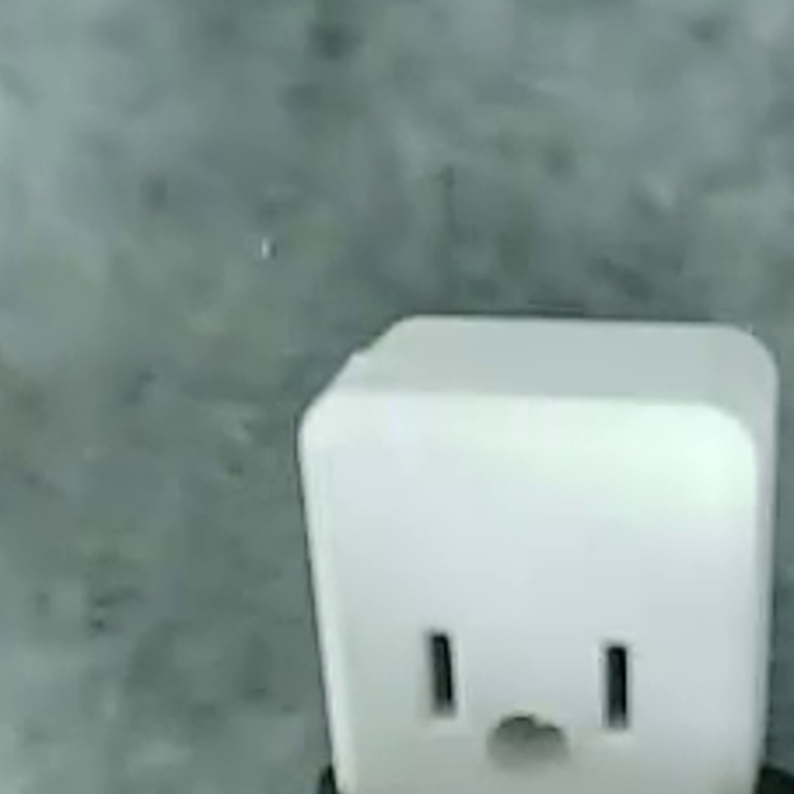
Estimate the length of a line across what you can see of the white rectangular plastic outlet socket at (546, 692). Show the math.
Real span ≈ 2.9 cm
Edges: (327, 692), (764, 692)
Apparent span = 764 - 327 = 437 px
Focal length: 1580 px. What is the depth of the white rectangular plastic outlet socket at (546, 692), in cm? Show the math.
Depth = focal length * real span / apparent span = 1580 * 2.9 / 437 = 10.5 cm
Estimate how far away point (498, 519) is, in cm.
9.9
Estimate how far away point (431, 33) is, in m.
0.12
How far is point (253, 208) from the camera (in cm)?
12.1
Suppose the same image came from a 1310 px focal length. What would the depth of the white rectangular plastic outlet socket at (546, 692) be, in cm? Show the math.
Depth = focal length * real span / apparent span = 1310 * 2.9 / 437 = 8.7 cm
